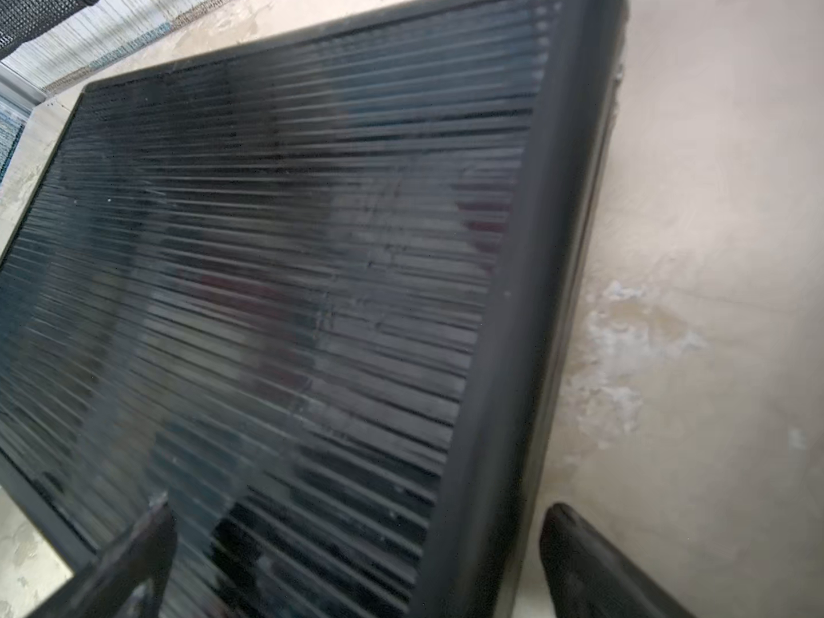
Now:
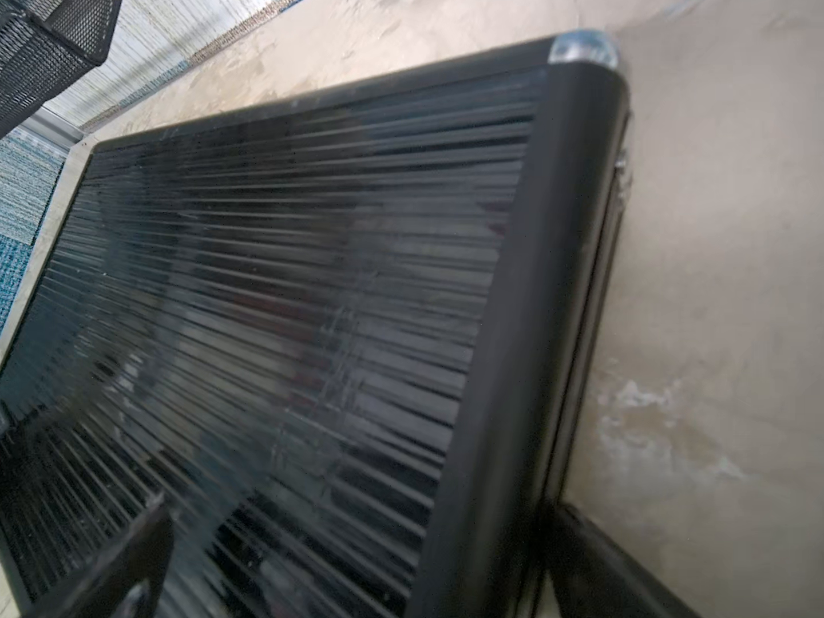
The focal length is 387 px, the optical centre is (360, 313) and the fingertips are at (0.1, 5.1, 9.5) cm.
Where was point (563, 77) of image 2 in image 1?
out of view
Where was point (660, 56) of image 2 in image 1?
[636, 18]
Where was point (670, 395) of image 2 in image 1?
[646, 288]
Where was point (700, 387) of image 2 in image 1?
[670, 279]
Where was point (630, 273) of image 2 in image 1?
[613, 194]
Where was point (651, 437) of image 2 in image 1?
[632, 323]
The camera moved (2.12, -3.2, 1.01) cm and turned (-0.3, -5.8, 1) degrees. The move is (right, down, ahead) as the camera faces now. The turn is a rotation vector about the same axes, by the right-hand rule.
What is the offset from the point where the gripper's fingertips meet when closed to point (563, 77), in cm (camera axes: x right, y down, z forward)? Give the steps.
In image 1: out of view, so can't triangulate
Depth ≈ 8.7 cm
Right of the camera ≈ 4.6 cm
Down from the camera ≈ -5.0 cm
From the fingertips = (right, down, depth) - fingertips = (4.6, -5.0, 8.7) - (0.1, 5.1, 9.5) = (4.5, -10.1, -0.8) cm
Would the fingertips close on that exact spot? no
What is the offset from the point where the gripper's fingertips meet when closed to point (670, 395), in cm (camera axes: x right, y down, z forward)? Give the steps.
In image 1: (646, 288)
Lens distortion: small
Corrected for the turn = (646, 288) rotated by (0.3, 5.8, -1) degrees = (711, 278)
Shift in y = 278 - 395 = -117 px
Pixels from centre = 278 - 313 = -35 px
Depth = (focal length * move down - pixels from centre * move ahead) / shift = (387 * (-3.2) - (-35) * 1.01) / (-117) = (-1238.4 - (-35.35)) / (-117) = -1203.05 / (-117) = 10.3 cm
Right of the camera ≈ 8.3 cm
Down from the camera ≈ 2.0 cm
From the fingertips = (right, down, depth) - fingertips = (8.3, 2.0, 10.3) - (0.1, 5.1, 9.5) = (8.2, -3.1, 0.8) cm
Would the fingertips close on that exact spot? no
